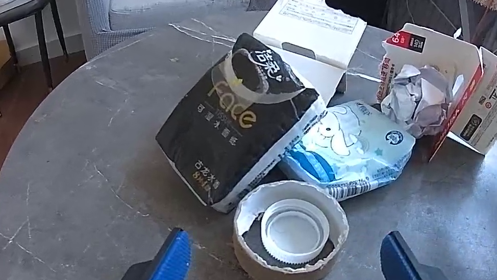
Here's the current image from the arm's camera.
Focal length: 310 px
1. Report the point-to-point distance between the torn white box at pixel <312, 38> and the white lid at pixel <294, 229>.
Approximately 13.9 cm.
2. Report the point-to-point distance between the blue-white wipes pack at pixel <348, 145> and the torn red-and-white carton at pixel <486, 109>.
Approximately 11.4 cm.
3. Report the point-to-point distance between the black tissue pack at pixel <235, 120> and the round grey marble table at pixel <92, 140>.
Approximately 11.0 cm.
